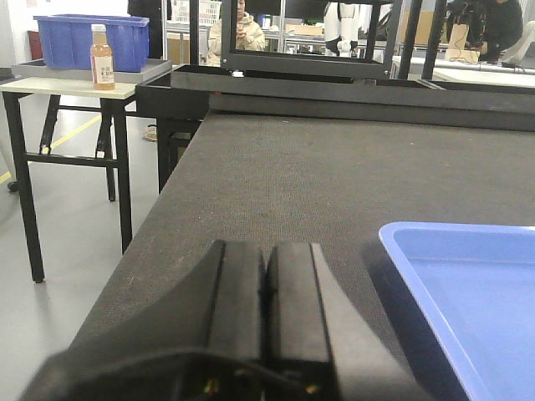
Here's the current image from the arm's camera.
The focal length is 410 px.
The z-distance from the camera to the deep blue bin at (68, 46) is 130.0 centimetres.
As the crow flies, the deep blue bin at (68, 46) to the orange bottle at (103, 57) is 19.1 centimetres.
